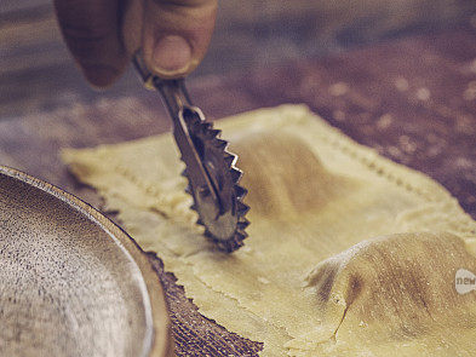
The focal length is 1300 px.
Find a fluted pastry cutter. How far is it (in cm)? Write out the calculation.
Position in the image: (204, 165)
Opposite edges: (138, 53), (240, 245)
Apparent size = sqrt((240 - 138)^2 + (245 - 53)^2) = 217 px
Actual size ≈ 5.8 cm
Distance = focal length * actual size / apparent size = 1300 * 5.8 / 217 = 34.7 cm
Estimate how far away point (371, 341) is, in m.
0.324
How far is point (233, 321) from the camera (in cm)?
33.7
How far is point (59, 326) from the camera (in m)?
0.297
